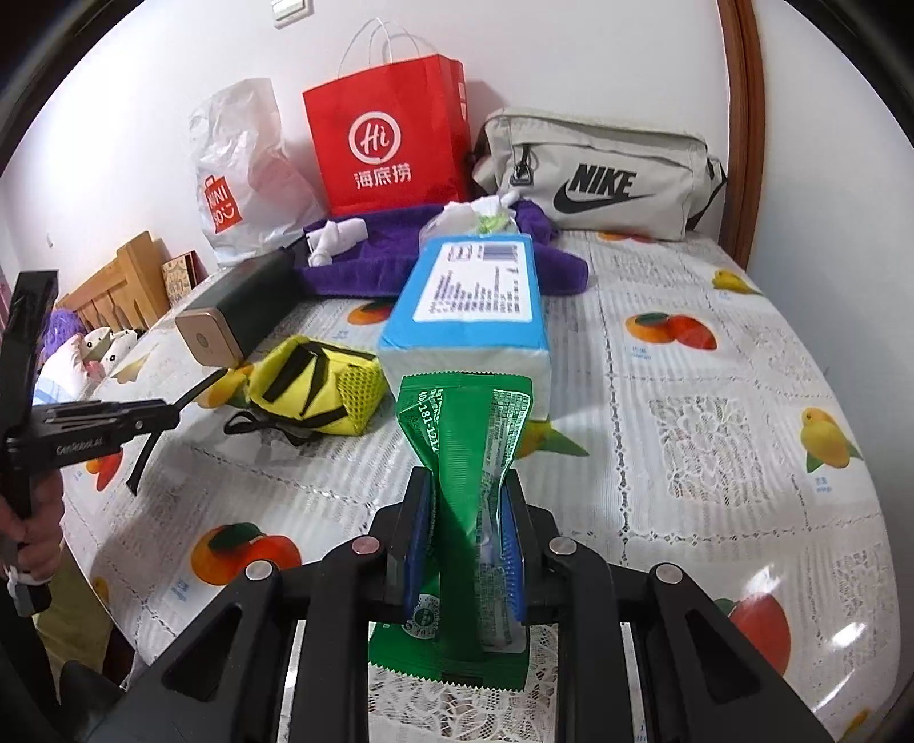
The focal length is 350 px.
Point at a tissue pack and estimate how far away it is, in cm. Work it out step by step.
Location: (468, 310)
Endpoints: (385, 327), (544, 327)
Apparent size = 544 − 385 = 159 px
Physical size ≈ 8.6 cm
Depth = focal length × physical size ÷ apparent size = 350 × 8.6 ÷ 159 = 18.9 cm
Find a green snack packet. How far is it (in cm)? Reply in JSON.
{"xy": [461, 422], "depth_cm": 12.3}
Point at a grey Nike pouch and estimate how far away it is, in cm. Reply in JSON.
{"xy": [594, 174], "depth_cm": 38.2}
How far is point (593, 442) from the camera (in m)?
0.187
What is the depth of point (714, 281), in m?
0.321
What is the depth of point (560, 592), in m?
0.064
